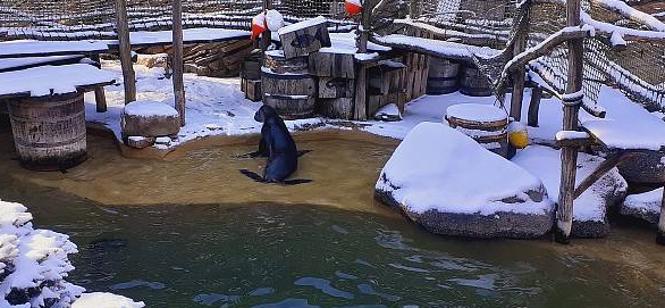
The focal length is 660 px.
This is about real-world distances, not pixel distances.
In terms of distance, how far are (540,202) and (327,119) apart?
399cm

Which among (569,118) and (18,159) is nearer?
(569,118)

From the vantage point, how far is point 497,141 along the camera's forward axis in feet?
27.0

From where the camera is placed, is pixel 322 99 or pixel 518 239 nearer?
pixel 518 239

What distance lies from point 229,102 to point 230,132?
1.46 meters

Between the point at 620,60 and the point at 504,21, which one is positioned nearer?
the point at 620,60

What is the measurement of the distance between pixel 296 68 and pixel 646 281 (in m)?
5.51

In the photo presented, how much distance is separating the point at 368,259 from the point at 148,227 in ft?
7.69

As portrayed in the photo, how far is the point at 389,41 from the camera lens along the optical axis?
1002 cm

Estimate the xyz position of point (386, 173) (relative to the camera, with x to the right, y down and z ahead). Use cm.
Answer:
(61, 22, 768)

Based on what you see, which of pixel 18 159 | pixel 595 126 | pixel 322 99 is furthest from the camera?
pixel 322 99

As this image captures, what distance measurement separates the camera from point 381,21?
1054 centimetres

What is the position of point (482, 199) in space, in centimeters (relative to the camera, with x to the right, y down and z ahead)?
(155, 47, 701)

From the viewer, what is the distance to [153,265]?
6.17 meters

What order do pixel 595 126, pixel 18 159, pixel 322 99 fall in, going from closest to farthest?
pixel 595 126 < pixel 18 159 < pixel 322 99

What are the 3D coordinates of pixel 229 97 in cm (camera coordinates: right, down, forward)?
(-174, -96, 1111)

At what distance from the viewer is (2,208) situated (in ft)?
9.72

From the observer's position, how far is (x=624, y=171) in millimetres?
8251

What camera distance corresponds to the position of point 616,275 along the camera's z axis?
638cm

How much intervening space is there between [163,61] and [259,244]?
7150mm

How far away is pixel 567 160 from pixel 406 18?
4.52 m

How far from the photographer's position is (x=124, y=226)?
6896 millimetres

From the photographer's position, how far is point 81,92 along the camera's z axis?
27.6ft
